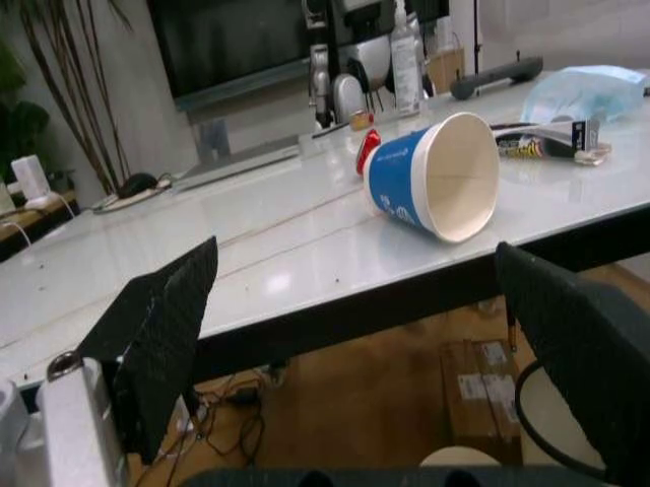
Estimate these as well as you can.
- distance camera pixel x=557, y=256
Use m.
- 0.277 m.
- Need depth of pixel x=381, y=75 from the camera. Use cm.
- 109.3 cm.
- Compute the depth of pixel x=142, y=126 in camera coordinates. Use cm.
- 248.4 cm.
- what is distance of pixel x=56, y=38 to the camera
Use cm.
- 194.4 cm.
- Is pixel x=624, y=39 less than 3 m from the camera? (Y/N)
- Y.
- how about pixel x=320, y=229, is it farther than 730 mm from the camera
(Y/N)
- N.
